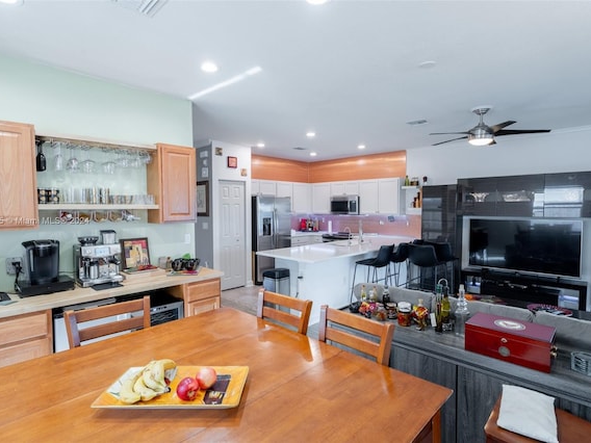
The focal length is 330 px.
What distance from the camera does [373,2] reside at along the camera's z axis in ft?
6.17

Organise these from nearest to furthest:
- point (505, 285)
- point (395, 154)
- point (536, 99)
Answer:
point (536, 99) < point (505, 285) < point (395, 154)

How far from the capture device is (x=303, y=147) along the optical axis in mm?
6215

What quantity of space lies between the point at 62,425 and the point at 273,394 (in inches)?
25.7

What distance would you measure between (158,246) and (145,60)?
5.87 ft

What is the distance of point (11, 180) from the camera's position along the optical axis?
2362mm

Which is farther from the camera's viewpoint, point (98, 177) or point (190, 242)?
point (190, 242)

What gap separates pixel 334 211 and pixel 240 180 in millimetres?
2375

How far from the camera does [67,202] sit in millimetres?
2728

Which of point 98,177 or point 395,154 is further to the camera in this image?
point 395,154

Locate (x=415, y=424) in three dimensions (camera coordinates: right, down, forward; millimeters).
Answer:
(367, 622, 1002)

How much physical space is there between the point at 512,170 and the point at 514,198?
643 millimetres

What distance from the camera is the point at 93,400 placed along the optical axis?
43.5 inches

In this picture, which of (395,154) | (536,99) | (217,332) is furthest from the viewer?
(395,154)

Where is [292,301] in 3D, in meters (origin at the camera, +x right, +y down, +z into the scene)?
(-0.02, 0.46, 1.87)

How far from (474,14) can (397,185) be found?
184 inches

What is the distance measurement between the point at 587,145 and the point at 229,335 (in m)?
5.92

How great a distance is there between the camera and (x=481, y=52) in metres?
2.51

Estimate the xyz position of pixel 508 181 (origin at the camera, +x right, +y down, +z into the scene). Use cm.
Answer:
(333, -63, 515)

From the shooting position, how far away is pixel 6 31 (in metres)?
2.14

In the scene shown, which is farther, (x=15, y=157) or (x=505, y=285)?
(x=505, y=285)

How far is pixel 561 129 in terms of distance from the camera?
198 inches

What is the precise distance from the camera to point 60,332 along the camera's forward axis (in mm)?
2321
